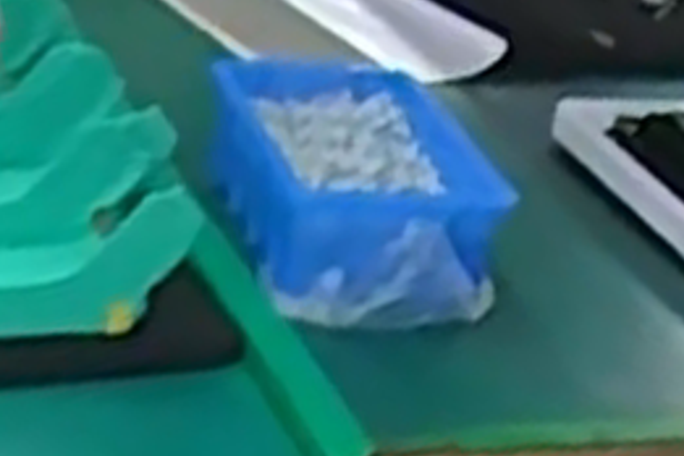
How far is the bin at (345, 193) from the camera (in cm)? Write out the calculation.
Endpoints: (218, 193), (515, 193)
Physical size ≈ 13.0 cm
Apparent size = 515 − 218 = 297 px
Focal length ≈ 2030 px
Depth = focal length × physical size / apparent size = 2030 × 13.0 / 297 = 88.9 cm
